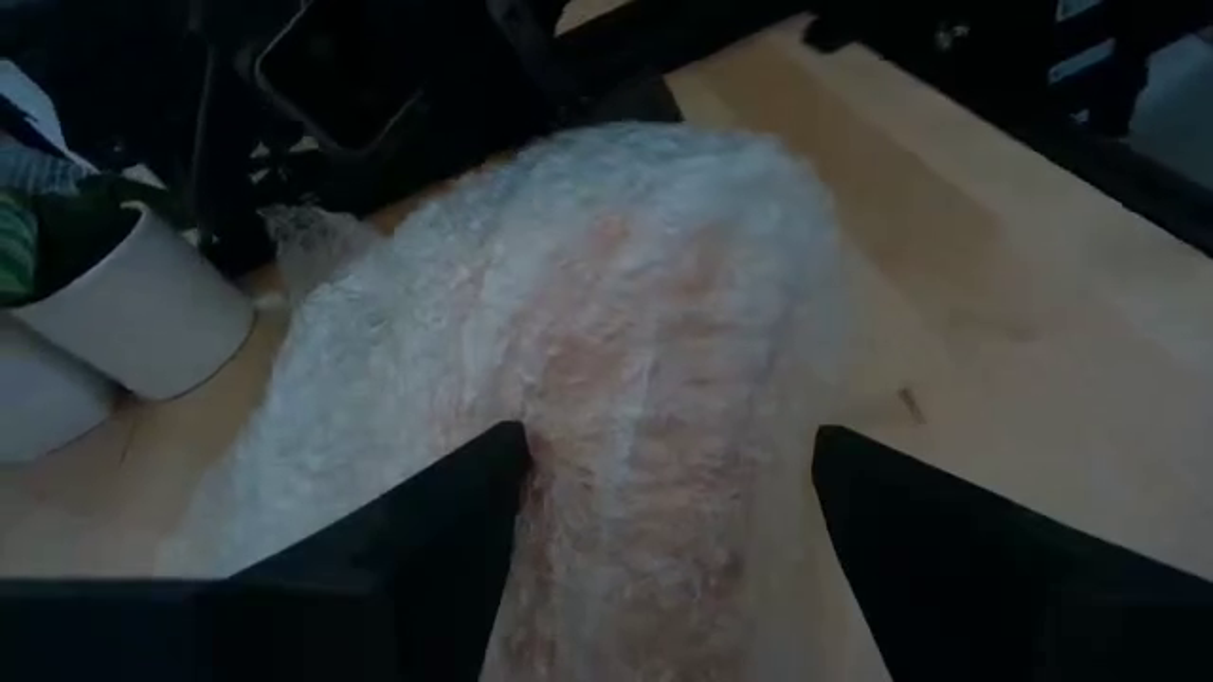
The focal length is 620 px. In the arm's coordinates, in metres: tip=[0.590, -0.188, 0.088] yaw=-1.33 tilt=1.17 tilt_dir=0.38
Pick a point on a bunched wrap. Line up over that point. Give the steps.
Bunched wrap: pixel (664, 550)
Going straight down, the gripper lands at: (668, 453)
Error right in the image ≈ -0.004 m
Error up in the image ≈ -0.015 m
Image right, in the arm's axes = (cos(yaw), sin(yaw)) = (cos(-1.33), sin(-1.33)) = (0.238, -0.971)
Image up, in the arm's axes = (-sin(yaw), cos(yaw)) = (0.971, 0.238)
Move = error right · image right + error up · image up = -0.004 · (0.238, -0.971) + (-0.015) · (0.971, 0.238) = (-0.016, 0.000) m
New position = tip + move = (0.590, -0.188) + (-0.016, 0.000) = (0.574, -0.188) m
Length of the move = √((-0.016)² + 0.000²) = 0.016 m
Lined up before the move (within 0.02 m)? 0.016 < 0.02, so yes
